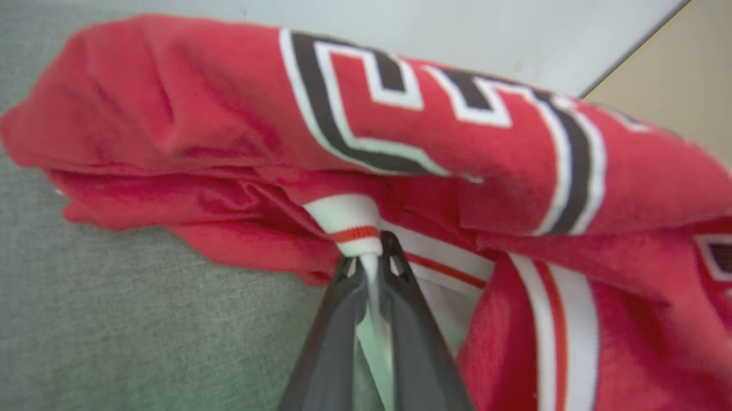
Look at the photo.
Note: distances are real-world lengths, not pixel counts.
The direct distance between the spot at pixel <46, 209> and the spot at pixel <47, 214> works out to 0.1 in.
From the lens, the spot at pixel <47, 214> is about 3.9 in away.
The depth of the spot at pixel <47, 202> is 3.9 in.
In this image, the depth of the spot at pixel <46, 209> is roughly 4.0 in.
